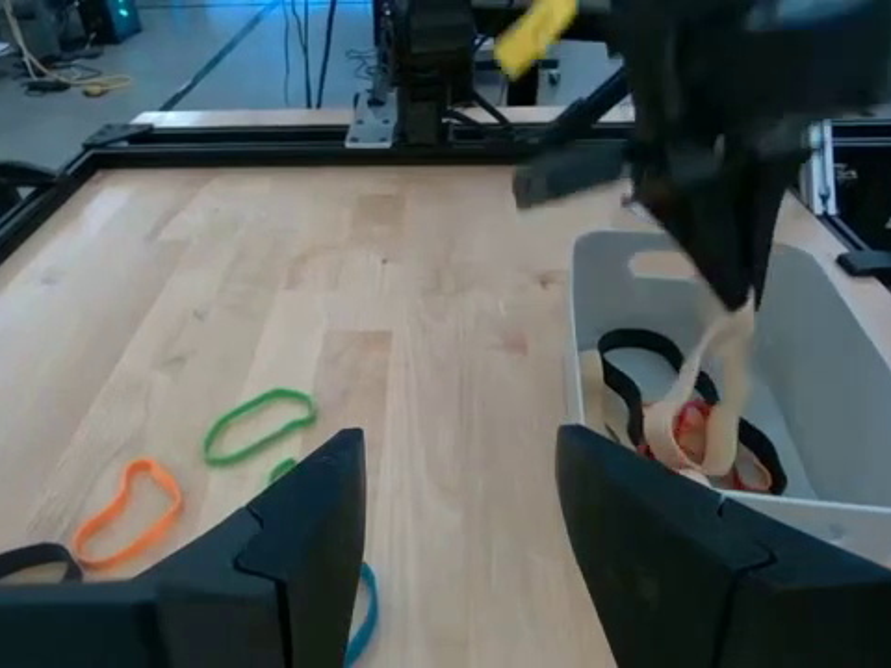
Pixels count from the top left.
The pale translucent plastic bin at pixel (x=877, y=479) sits 26 cm from the gripper's fingertips.
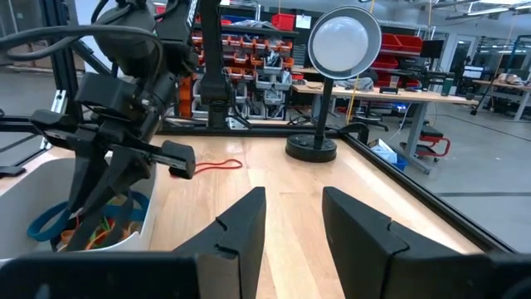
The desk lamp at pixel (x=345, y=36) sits 43 cm from the gripper's fingertips.
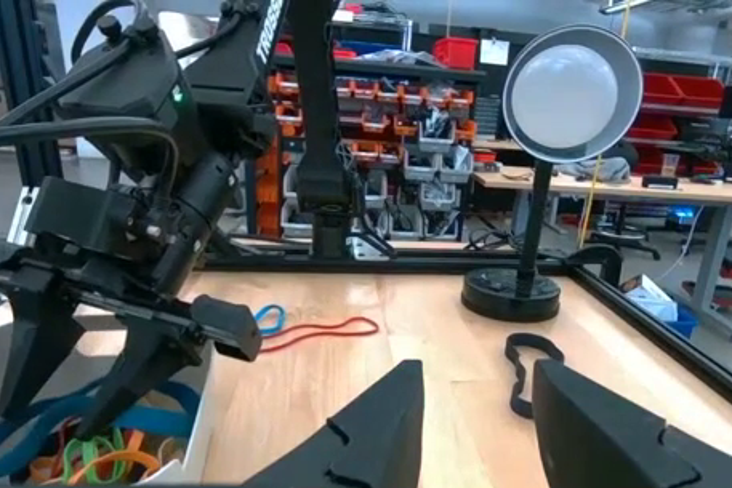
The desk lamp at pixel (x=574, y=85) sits 43 cm from the gripper's fingertips.
